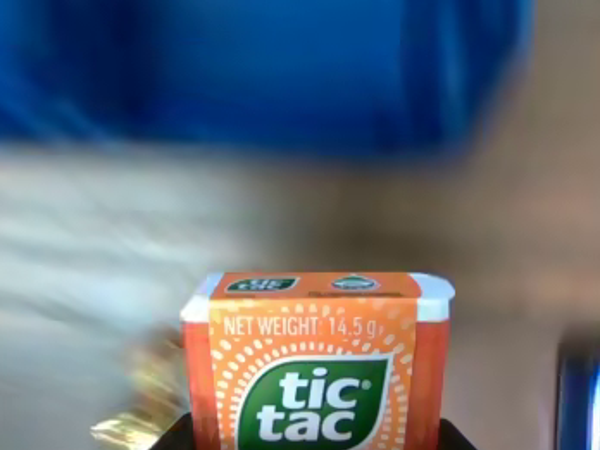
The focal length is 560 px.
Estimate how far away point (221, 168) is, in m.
0.188
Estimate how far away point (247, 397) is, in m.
0.080
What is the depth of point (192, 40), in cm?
18.3
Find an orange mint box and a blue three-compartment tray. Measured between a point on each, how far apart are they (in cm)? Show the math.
Orange mint box: at (314, 345), depth: about 7.8 cm
Blue three-compartment tray: at (326, 45), depth: about 18.7 cm
Difference across the image: about 8.1 cm
Depth difference = 18.7 - 7.8 = 10.9 cm
Total distance = sqrt(difference across the image^2 + depth difference^2) = sqrt(8.1^2 + 10.9^2) = 13.6 cm
